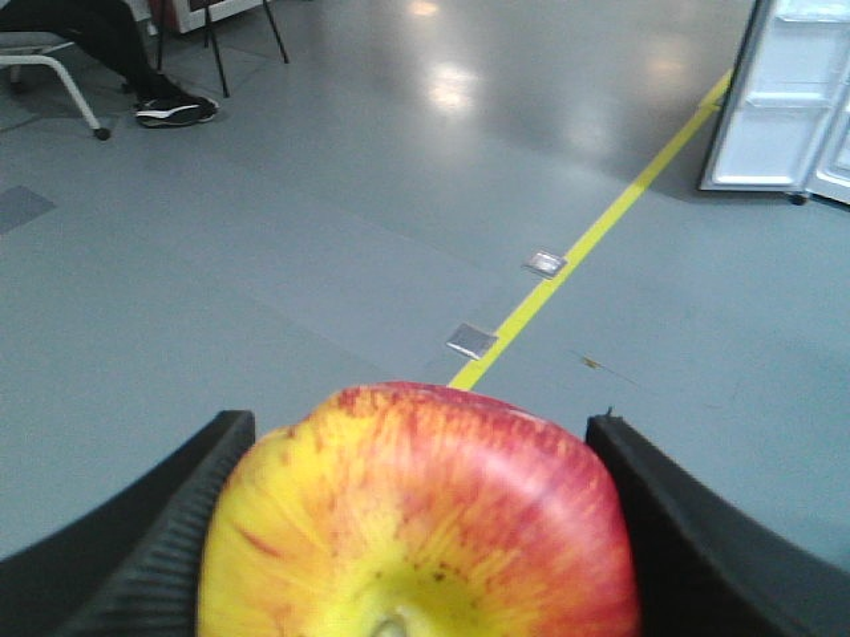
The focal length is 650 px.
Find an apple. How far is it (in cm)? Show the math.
Location: (420, 510)
Endpoints: (215, 510), (619, 510)
Apparent span = 619 - 215 = 404 px
Actual span ≈ 5.9 cm
Depth = focal length · actual span / apparent span = 650 · 5.9 / 404 = 9.5 cm
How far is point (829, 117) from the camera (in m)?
2.108
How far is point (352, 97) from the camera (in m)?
2.975
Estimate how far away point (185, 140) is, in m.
2.667
